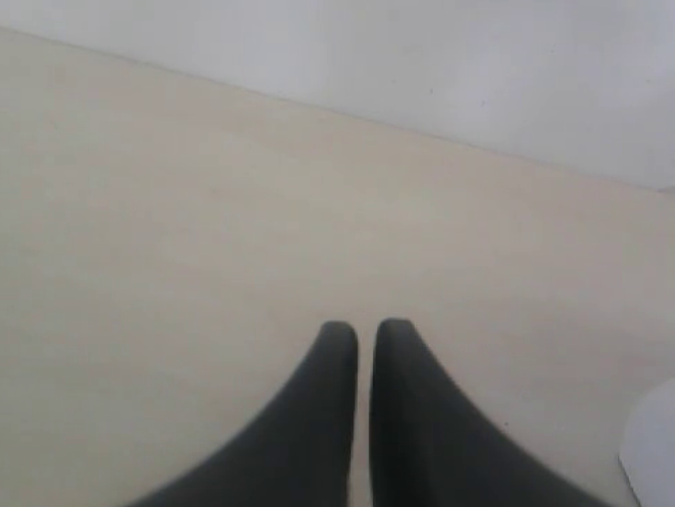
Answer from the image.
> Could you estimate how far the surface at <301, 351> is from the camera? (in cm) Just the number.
41.4
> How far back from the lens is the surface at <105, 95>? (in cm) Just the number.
62.2
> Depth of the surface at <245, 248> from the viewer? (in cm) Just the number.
48.4
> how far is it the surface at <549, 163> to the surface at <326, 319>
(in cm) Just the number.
39.0
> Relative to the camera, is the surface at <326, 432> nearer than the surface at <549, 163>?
yep
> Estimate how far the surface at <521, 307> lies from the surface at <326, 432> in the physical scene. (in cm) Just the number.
44.2
